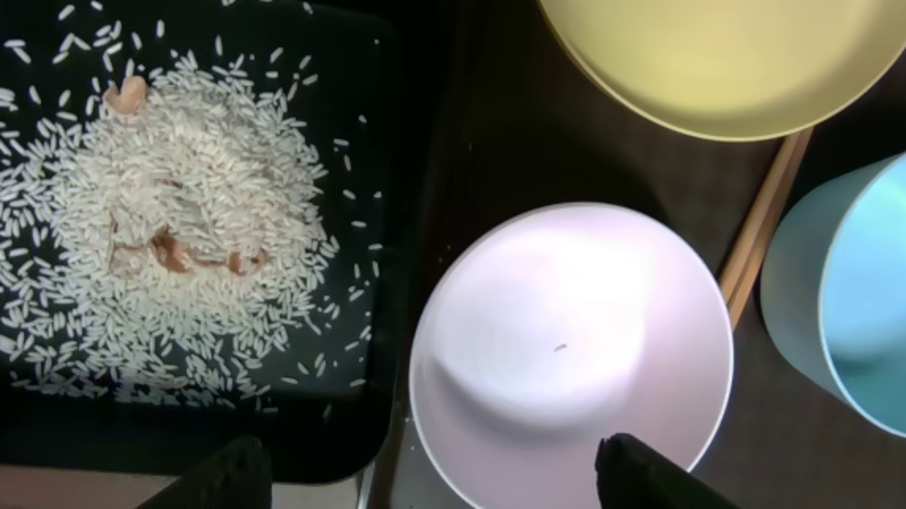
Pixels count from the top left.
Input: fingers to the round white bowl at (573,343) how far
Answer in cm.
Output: 14.5 cm
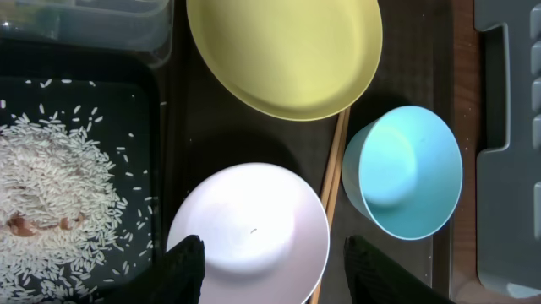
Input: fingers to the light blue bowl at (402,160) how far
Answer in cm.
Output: 24.8 cm
